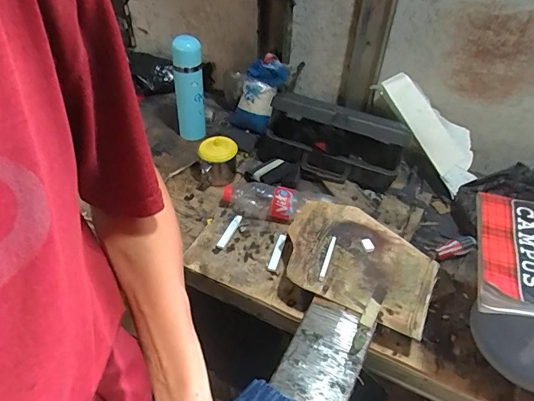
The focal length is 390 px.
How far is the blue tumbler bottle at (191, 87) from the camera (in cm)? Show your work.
Edges: (185, 34), (193, 140)
Physical span ~ 23.9 cm
Apparent span = sqrt((193 - 185)**2 + (140 - 34)**2) = 106 px
Depth = focal length * physical span / apparent span = 390 * 23.9 / 106 = 87.9 cm
